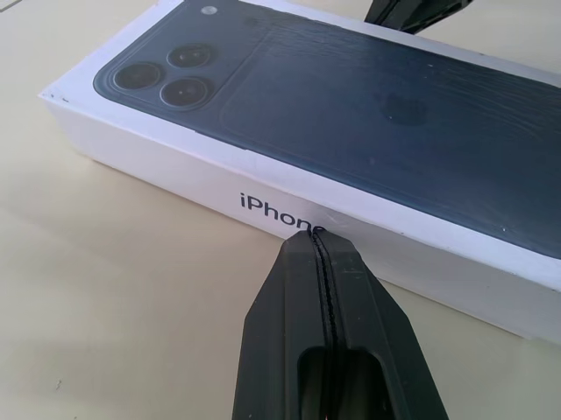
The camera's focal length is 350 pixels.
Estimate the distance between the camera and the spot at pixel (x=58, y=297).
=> 11.2 centimetres
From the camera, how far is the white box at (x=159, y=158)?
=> 10.8 centimetres
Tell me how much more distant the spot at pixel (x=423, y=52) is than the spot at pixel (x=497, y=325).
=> 2.4 centimetres
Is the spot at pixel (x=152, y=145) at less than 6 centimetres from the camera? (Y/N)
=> N
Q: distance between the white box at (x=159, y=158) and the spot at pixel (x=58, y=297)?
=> 5.7 centimetres
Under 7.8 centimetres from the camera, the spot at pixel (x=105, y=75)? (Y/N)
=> N
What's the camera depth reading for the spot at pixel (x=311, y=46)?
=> 12.7 centimetres
